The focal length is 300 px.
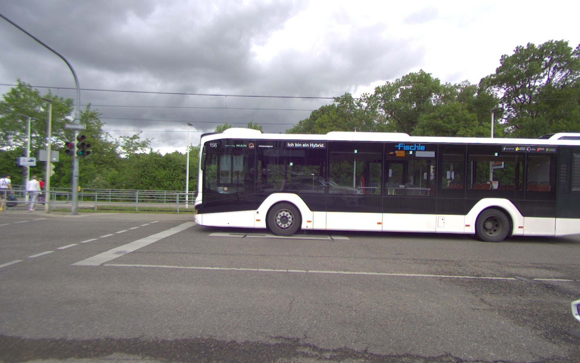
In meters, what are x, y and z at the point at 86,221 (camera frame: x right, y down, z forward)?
(-7.10, 1.33, 10.60)

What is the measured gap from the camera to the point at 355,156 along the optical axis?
10.7 meters

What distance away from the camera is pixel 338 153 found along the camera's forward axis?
34.9 feet

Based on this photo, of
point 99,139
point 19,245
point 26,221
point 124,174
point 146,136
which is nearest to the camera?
point 19,245

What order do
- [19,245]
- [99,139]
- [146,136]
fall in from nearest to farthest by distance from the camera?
[19,245] < [99,139] < [146,136]

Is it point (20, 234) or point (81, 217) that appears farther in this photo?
point (81, 217)

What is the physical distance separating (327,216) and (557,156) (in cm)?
684

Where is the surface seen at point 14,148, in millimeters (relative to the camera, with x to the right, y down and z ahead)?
(-26058, -3029, 28859)

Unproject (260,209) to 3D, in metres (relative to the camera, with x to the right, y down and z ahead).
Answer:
(-0.86, 0.77, 8.75)

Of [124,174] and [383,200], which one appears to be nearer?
[383,200]

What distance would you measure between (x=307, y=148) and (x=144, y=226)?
5619 millimetres

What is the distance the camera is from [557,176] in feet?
28.0

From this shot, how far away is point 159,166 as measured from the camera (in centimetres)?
2864

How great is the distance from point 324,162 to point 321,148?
0.41m

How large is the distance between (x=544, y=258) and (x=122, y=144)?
1473 inches

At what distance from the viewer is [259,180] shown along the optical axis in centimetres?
1048

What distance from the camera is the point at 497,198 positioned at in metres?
8.52

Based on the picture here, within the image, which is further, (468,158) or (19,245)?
(468,158)

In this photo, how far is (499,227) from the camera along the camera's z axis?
28.3 ft

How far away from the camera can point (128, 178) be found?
29.4m

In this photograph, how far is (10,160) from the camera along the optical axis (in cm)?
2864

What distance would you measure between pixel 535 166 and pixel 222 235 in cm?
955

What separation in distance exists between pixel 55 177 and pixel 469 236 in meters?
34.1
